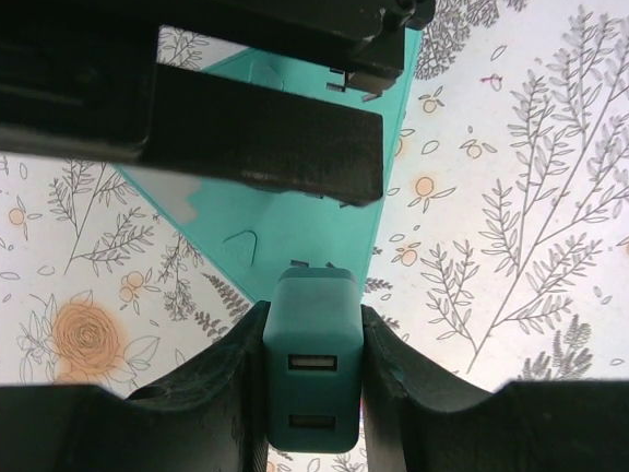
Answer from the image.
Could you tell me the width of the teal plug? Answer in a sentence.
I'd say 2.4 centimeters.
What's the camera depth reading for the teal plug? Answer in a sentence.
Its depth is about 11.0 centimeters.
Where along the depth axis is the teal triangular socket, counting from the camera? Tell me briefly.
Approximately 17.5 centimeters.
